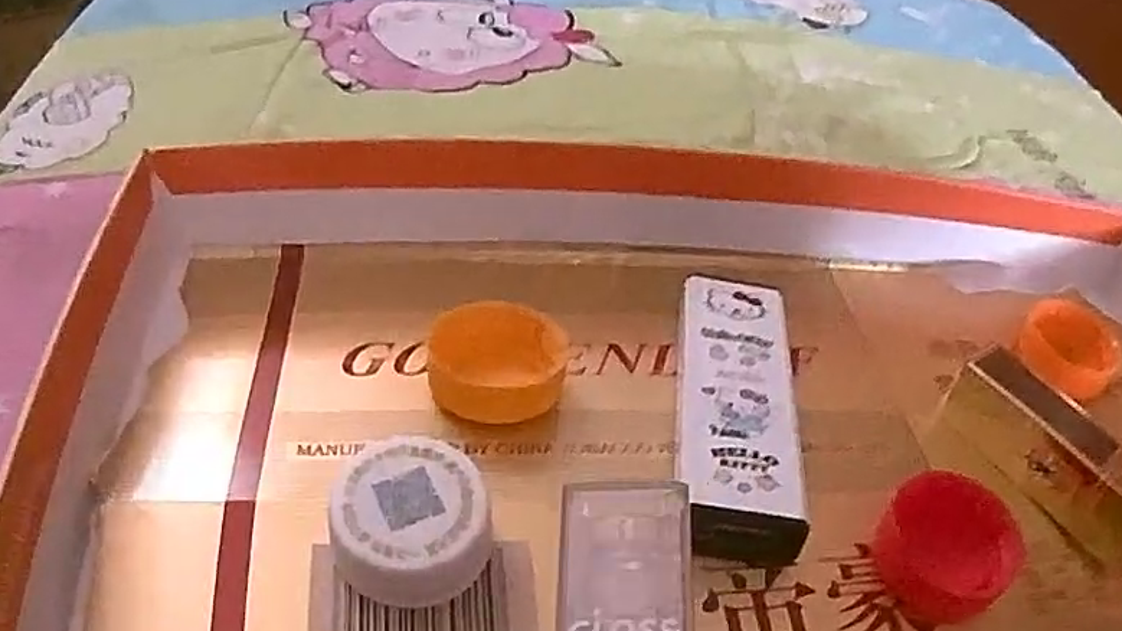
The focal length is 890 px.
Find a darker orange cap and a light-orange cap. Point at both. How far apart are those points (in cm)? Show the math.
Darker orange cap: at (1069, 343), depth ≈ 23.4 cm
Light-orange cap: at (496, 357), depth ≈ 18.7 cm
Difference in the image plane ≈ 15.6 cm
Depth difference = 23.4 - 18.7 = 4.7 cm
Distance = √(difference in the image plane² + depth difference²) = √(15.6² + 4.7²) = 16.3 cm
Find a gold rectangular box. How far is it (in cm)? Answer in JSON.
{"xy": [1055, 471], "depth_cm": 18.8}
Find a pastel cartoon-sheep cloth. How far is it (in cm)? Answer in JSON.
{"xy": [496, 49], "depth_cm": 31.8}
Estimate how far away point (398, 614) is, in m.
0.153
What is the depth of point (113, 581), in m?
0.145
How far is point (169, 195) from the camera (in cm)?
19.6
